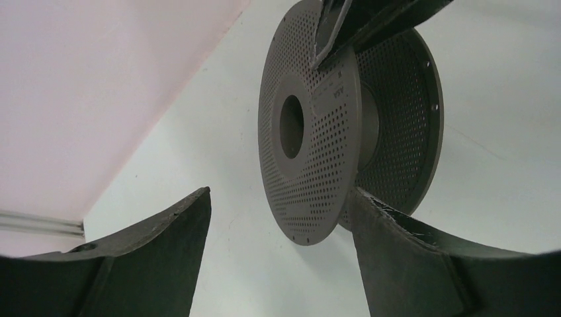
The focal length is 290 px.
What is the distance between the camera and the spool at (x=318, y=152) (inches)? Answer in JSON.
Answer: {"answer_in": 7.7}
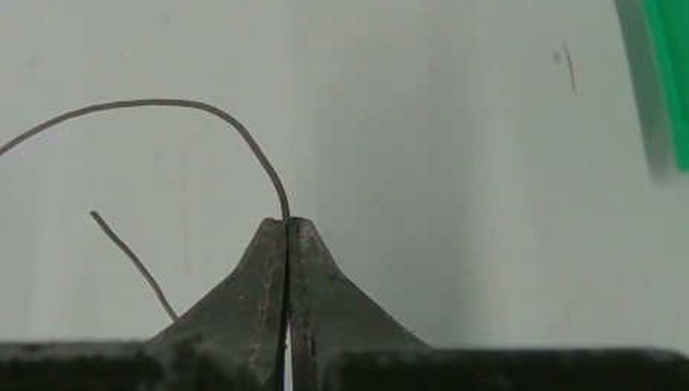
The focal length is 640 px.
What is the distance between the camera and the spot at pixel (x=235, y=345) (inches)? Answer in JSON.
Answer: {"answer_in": 3.0}
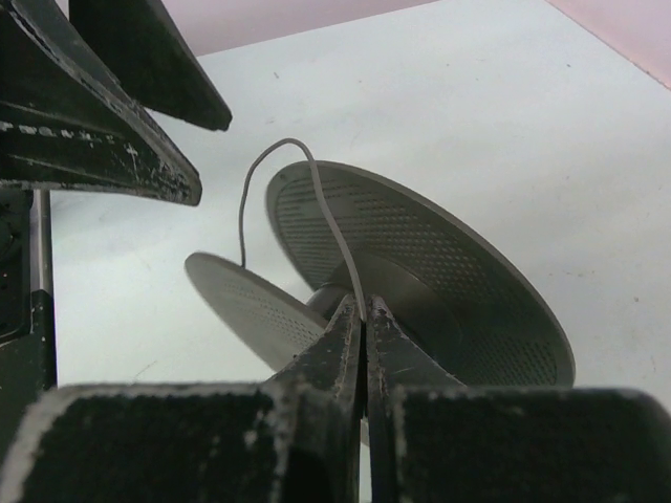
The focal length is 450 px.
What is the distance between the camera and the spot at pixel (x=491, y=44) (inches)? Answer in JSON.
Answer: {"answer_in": 23.6}
